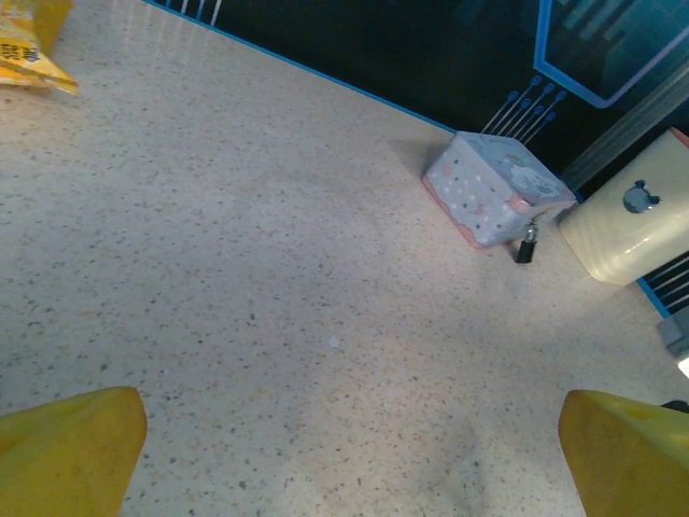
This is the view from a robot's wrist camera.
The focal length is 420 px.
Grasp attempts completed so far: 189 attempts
Q: Say whether the single pale printed tin box at pixel (490, 194) sits closer to the lens than the spot at pixel (610, 155) does. Return a boolean.
A: true
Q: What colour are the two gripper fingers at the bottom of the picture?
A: The gripper fingers are yellow.
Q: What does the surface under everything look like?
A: It is a pale, speckled surface, like a stone or terrazzo countertop or floor.
Q: Compared with the spot at pixel (483, 149), is the spot at pixel (650, 278) farther from the camera? Return a boolean.
A: true
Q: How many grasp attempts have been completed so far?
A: 189 attempts
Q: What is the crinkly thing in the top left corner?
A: Part of a shiny plastic packet
